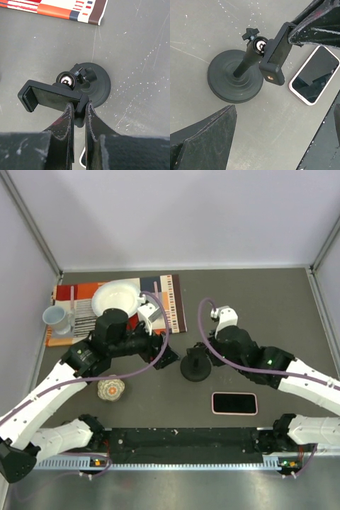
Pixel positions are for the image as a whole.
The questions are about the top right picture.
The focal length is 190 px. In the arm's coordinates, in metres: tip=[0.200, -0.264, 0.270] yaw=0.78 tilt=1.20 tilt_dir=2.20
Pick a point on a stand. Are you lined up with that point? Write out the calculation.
Stand: pixel (234, 82)
Spot straight below the gripper: (242, 130)
Offset right in the image ~ -0.022 m
Offset up in the image ~ 0.092 m
Image right, in the arm's axes = (cos(yaw), sin(yaw)) = (cos(0.78), sin(0.78)) = (0.711, 0.703)
Image up, in the arm's axes = (-sin(yaw), cos(yaw)) = (-0.703, 0.711)
Move = offset right * image right + offset up * image up = -0.022 * (0.711, 0.703) + 0.092 * (-0.703, 0.711) = (-0.080, 0.050) m
Target = tip + move = (0.200, -0.264) + (-0.080, 0.050) = (0.120, -0.214) m
Distance to move = sqrt((-0.080)**2 + 0.050**2) = 0.094 m
Lined up (within 0.02 m)? 0.094 >= 0.02, so no
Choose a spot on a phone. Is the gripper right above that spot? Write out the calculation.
Phone: pixel (315, 74)
Spot straight below the gripper: (242, 130)
Offset right in the image ~ 0.164 m
Offset up in the image ~ 0.133 m
Image right, in the arm's axes = (cos(yaw), sin(yaw)) = (cos(0.78), sin(0.78)) = (0.711, 0.703)
Image up, in the arm's axes = (-sin(yaw), cos(yaw)) = (-0.703, 0.711)
Move = offset right * image right + offset up * image up = 0.164 * (0.711, 0.703) + 0.133 * (-0.703, 0.711) = (0.023, 0.210) m
Target = tip + move = (0.200, -0.264) + (0.023, 0.210) = (0.223, -0.054) m
Distance to move = sqrt(0.023**2 + 0.210**2) = 0.211 m
Lined up (within 0.02 m)? 0.211 >= 0.02, so no
